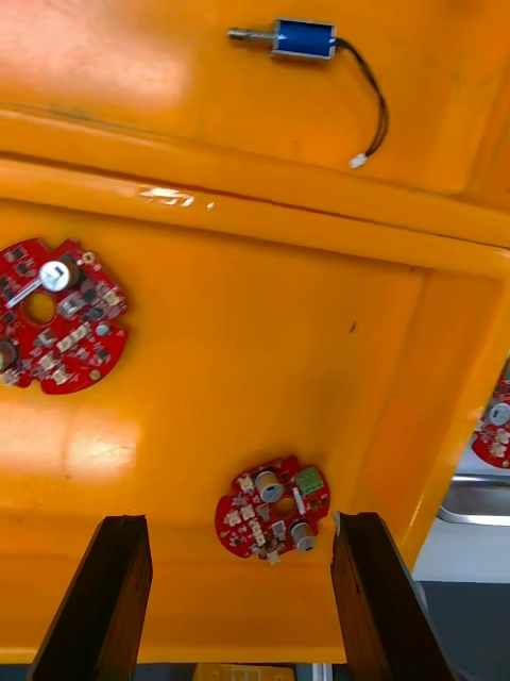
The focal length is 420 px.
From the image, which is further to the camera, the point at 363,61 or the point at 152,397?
the point at 152,397

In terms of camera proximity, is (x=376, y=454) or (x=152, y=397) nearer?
(x=152, y=397)

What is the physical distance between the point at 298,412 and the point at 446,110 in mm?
206

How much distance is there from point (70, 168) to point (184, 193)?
46 millimetres

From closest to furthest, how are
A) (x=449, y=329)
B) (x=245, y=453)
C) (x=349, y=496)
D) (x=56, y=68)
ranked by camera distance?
(x=56, y=68), (x=449, y=329), (x=245, y=453), (x=349, y=496)

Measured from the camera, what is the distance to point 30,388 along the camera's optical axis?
0.872ft

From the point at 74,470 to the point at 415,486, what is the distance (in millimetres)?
228

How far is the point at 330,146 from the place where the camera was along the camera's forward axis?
233 mm

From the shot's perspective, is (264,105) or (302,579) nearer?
(264,105)

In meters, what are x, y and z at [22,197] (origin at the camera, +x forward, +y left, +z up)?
(0.168, 0.090, 0.054)

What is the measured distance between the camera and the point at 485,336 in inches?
8.45

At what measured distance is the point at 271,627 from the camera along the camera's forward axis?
30.0 centimetres

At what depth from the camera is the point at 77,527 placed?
31.0 centimetres

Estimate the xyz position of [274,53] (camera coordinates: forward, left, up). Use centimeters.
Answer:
(20.5, -1.5, 13.7)

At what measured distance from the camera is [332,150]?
0.767 ft

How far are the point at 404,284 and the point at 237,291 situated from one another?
0.352 feet

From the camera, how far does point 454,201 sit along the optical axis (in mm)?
189

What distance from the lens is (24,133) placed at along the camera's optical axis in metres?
0.16

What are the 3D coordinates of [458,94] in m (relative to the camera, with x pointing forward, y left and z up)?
(0.230, -0.119, 0.131)

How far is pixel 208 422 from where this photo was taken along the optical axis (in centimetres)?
28.9

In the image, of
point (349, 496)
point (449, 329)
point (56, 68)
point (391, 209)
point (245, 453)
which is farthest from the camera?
point (349, 496)

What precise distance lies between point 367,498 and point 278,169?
24.9 cm

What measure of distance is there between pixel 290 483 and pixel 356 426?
0.07 metres
